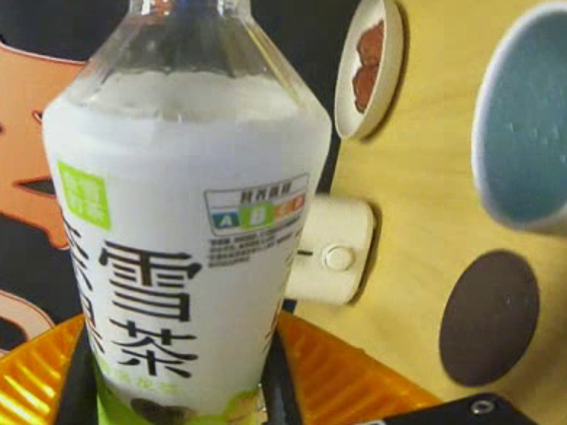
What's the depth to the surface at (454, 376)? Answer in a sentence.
It's roughly 28.4 centimetres from the lens.
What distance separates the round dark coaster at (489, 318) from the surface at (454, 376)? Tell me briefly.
About 5.3 centimetres.
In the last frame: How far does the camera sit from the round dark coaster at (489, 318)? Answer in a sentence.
The camera is 26.6 centimetres from the round dark coaster at (489, 318).
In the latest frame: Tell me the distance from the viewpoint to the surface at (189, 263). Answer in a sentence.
Its depth is about 8.5 centimetres.
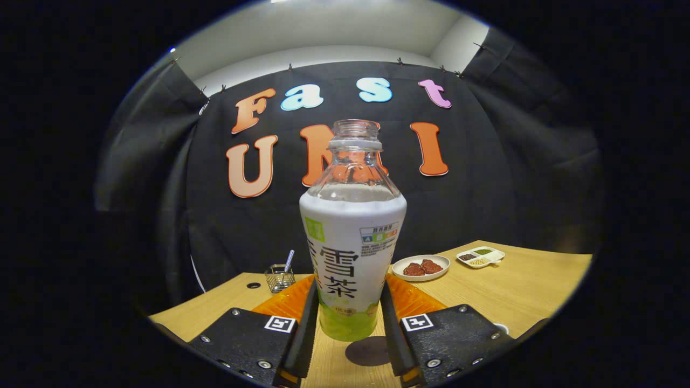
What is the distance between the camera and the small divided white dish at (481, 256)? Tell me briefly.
About 43.3 centimetres from the camera.
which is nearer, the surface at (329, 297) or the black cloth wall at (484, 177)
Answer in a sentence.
The surface at (329, 297) is closest.
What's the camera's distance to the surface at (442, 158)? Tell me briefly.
Maybe 70.0 centimetres.
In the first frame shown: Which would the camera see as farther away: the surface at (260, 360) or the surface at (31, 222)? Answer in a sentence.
The surface at (31, 222) is the farther one.
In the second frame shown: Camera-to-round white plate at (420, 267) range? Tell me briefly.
Looks like 48.5 centimetres.
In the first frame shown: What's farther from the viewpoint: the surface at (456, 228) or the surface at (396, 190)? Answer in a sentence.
The surface at (396, 190) is the more distant one.
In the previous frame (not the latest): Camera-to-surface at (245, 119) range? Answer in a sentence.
Its depth is about 7.6 centimetres.
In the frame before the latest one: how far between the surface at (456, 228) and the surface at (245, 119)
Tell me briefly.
Straight line: 30.0 centimetres.
